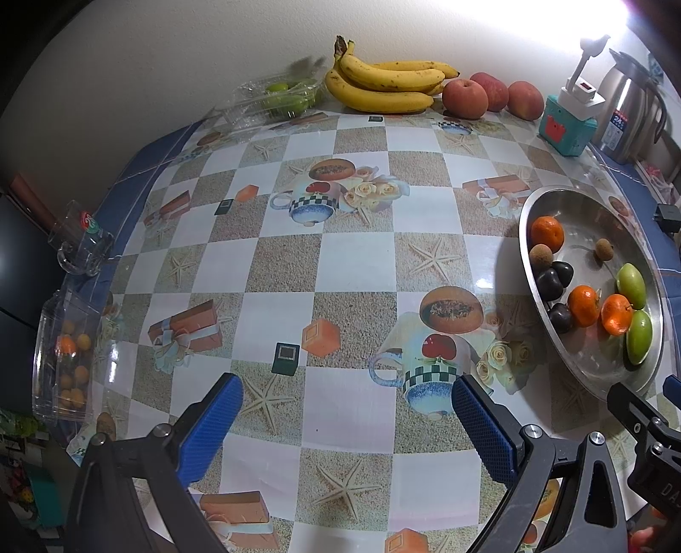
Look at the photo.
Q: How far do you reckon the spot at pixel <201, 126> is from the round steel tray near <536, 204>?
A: 602 mm
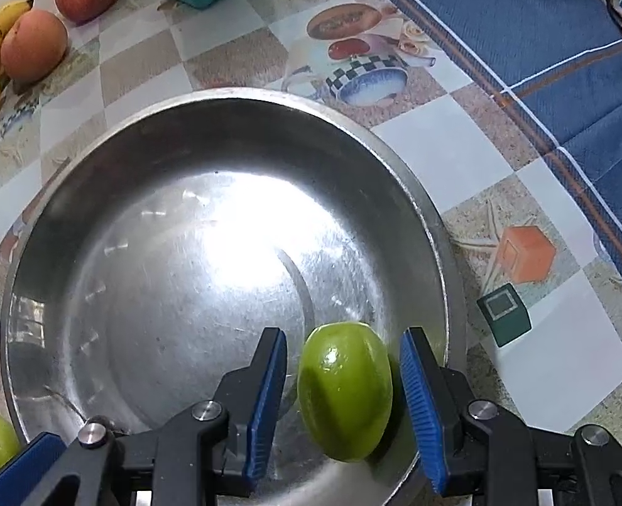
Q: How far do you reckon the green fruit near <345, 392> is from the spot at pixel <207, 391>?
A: 76 mm
